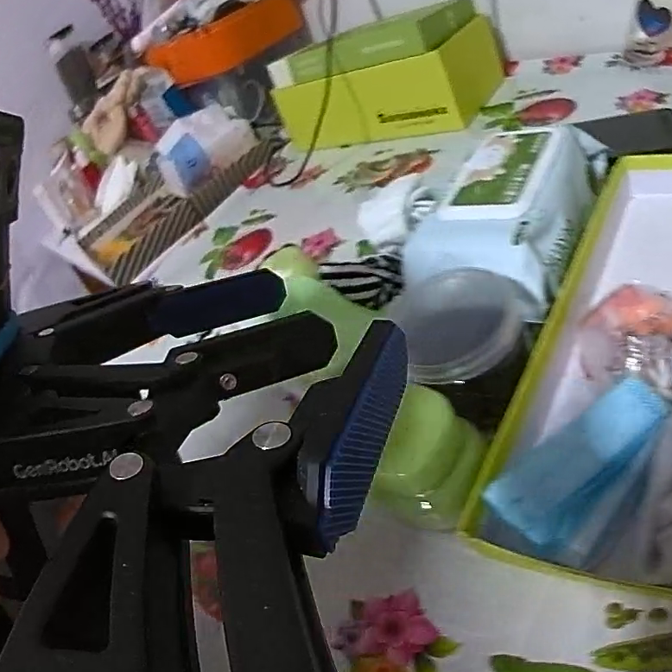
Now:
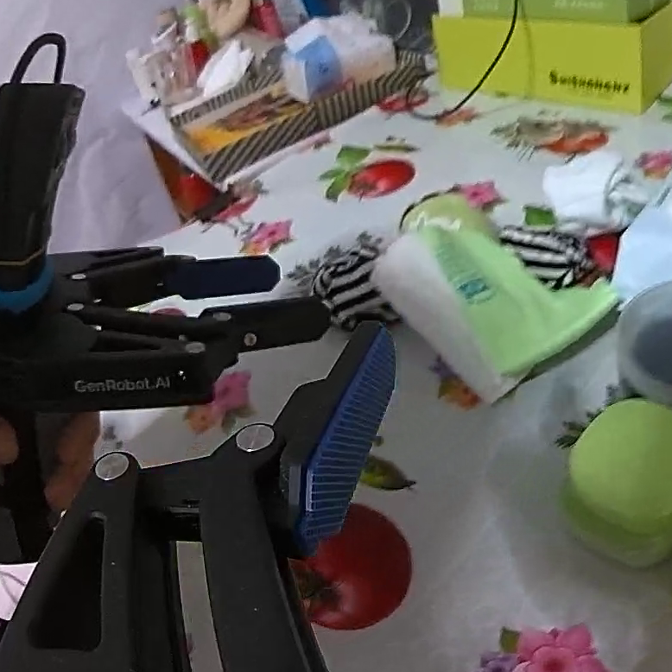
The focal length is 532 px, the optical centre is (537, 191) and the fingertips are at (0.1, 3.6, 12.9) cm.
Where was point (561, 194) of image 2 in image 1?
[371, 224]
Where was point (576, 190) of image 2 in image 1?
[383, 217]
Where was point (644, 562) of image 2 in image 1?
[445, 526]
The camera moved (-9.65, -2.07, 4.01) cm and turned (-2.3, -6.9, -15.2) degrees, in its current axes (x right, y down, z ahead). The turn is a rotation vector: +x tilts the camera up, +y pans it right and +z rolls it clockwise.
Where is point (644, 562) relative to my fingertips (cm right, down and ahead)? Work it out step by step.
In image 1: (445, 526)
Lens distortion: too large to triangulate
Depth by eye ≈ 17.2 cm
Right of the camera ≈ 4.3 cm
Down from the camera ≈ 14.9 cm
Offset = (right, down, depth) - fingertips = (4.3, 14.9, 17.2) - (0.1, 3.6, 12.9) = (4.2, 11.3, 4.3) cm
Between the fingers? no
